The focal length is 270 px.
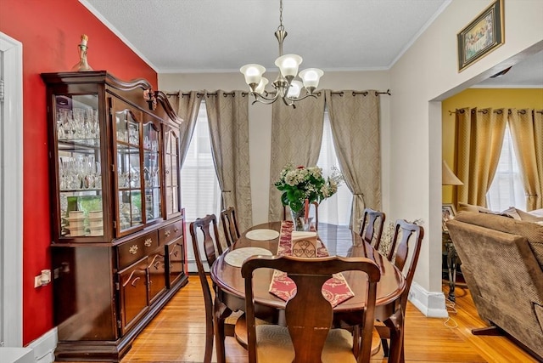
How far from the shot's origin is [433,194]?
262 centimetres

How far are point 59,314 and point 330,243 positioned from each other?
2047 millimetres

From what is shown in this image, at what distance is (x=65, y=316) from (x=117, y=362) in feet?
1.65

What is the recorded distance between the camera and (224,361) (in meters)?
1.52

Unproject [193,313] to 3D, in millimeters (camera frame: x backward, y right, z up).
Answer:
(-2660, -770, -1290)

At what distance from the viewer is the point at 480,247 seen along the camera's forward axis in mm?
2068

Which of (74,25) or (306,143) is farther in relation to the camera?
(306,143)

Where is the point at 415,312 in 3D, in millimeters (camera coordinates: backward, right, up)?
(-2705, 1435, -1304)

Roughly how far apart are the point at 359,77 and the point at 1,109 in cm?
362

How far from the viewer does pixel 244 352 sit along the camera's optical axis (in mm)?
2111

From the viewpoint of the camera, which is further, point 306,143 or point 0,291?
point 306,143

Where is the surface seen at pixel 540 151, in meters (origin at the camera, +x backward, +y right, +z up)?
(-3.86, 3.82, 0.42)

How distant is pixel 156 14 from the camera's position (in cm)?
245

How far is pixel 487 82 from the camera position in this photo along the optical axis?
387cm

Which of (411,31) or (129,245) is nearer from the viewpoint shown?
(129,245)

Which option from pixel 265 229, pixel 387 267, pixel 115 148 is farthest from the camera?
pixel 265 229

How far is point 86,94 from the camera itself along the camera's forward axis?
196 cm

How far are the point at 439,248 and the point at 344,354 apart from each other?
1.90 meters

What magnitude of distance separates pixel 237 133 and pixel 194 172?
2.66 ft

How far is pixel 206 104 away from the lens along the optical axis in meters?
3.62

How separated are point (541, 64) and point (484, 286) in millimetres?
2991

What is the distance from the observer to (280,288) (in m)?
1.23

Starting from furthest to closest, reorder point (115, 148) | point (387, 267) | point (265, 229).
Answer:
point (265, 229) > point (115, 148) > point (387, 267)
